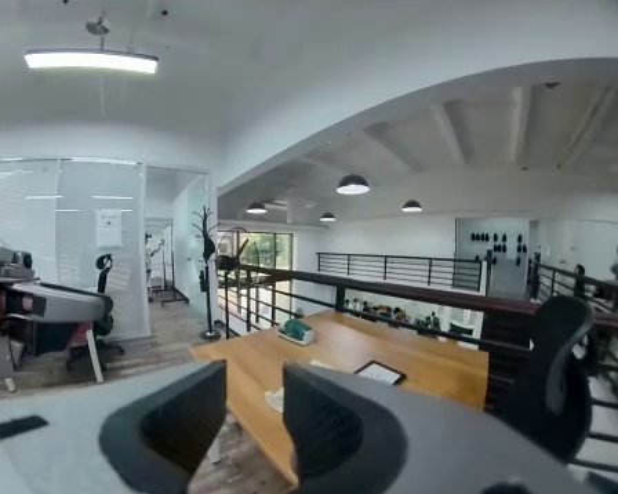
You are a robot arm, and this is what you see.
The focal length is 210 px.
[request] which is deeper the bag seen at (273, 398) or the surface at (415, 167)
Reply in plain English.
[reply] Between the bag seen at (273, 398) and the surface at (415, 167), the more distant from the lens is the surface at (415, 167).
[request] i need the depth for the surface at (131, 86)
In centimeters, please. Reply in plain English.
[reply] From the viewpoint of this photo, the surface at (131, 86) is 170.4 centimeters away.
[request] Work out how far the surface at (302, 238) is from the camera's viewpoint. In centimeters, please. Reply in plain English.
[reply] The estimated depth of the surface at (302, 238) from the camera is 813.2 centimeters.
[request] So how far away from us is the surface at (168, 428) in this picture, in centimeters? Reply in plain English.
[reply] The surface at (168, 428) is at a depth of 4.7 centimeters.
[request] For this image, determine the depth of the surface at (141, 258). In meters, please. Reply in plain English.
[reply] The camera sees the surface at (141, 258) at a depth of 2.099 meters.
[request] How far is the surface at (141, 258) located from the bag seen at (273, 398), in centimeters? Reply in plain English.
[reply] As the crow flies, the surface at (141, 258) to the bag seen at (273, 398) is 259.2 centimeters.
